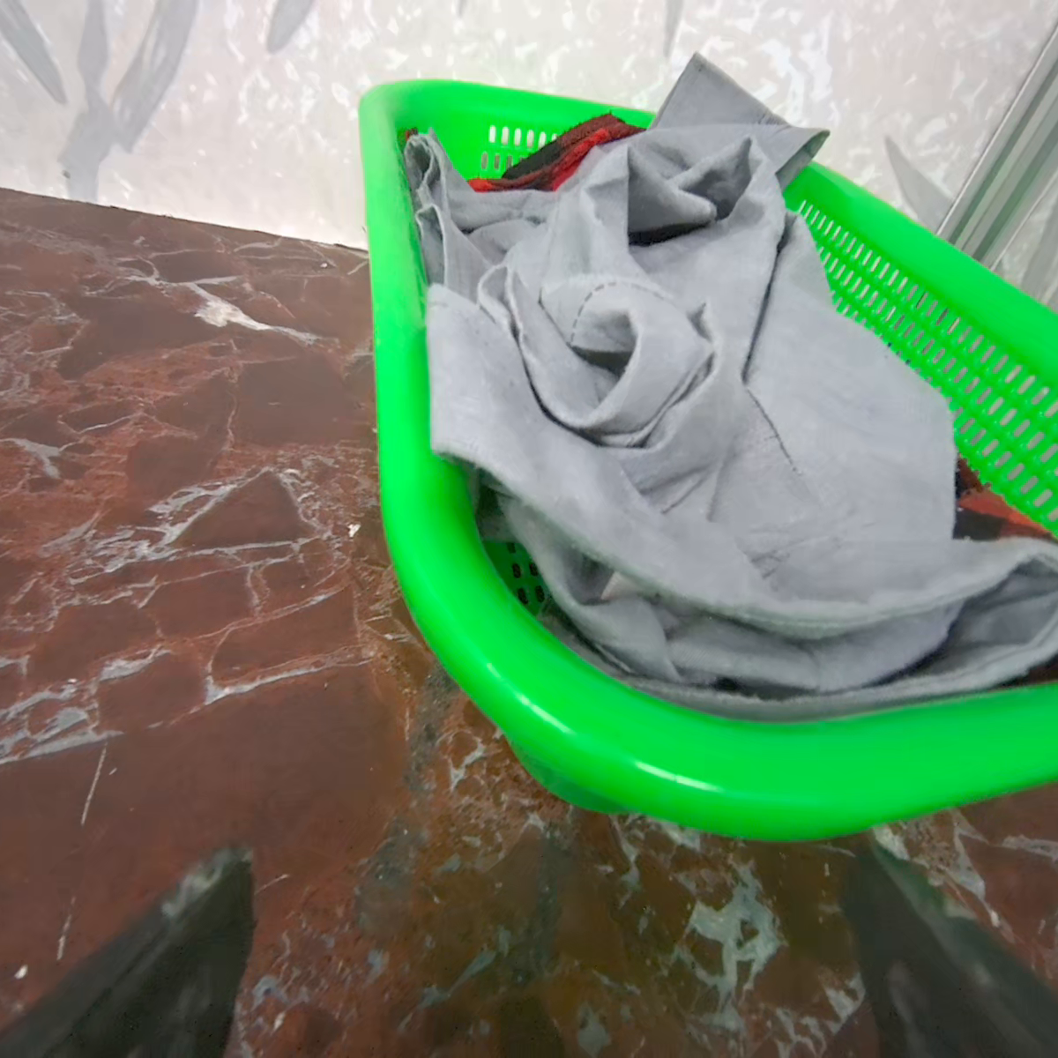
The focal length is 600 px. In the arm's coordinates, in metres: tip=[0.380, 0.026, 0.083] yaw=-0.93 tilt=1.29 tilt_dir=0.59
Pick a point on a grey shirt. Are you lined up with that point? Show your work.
Grey shirt: pixel (680, 413)
Where the gripper would land if lowered vertically: (484, 992)
Error right in the picture ≈ 0.032 m
Error up in the picture ≈ 0.093 m
Picture right, in the arm's axes = (cos(yaw), sin(yaw)) = (cos(-0.93), sin(-0.93)) = (0.598, -0.802)
Picture up, in the arm's axes = (-sin(yaw), cos(yaw)) = (0.802, 0.598)
Move = error right × picture right + error up × picture up = 0.032 × (0.598, -0.802) + 0.093 × (0.802, 0.598) = (0.094, 0.030) m
New position = tip + move = (0.380, 0.026) + (0.094, 0.030) = (0.474, 0.056) m
Length of the move = √(0.094² + 0.030²) = 0.099 m
Lined up (within 0.02 m)? 0.099 ≥ 0.02, so no
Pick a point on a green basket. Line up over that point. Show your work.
Green basket: pixel (726, 787)
Where the gripper would land if lowered vertically: (484, 992)
Error right in the picture ≈ 0.025 m
Error up in the picture ≈ 0.005 m
Picture right, in the arm's axes = (cos(yaw), sin(yaw)) = (cos(-0.93), sin(-0.93)) = (0.598, -0.802)
Picture up, in the arm's axes = (-sin(yaw), cos(yaw)) = (0.802, 0.598)
Move = error right × picture right + error up × picture up = 0.025 × (0.598, -0.802) + 0.005 × (0.802, 0.598) = (0.019, -0.017) m
New position = tip + move = (0.380, 0.026) + (0.019, -0.017) = (0.399, 0.009) m
Length of the move = √(0.019² + (-0.017)²) = 0.025 m
Already lined up (within 0.02 m)? 0.025 ≥ 0.02, so no
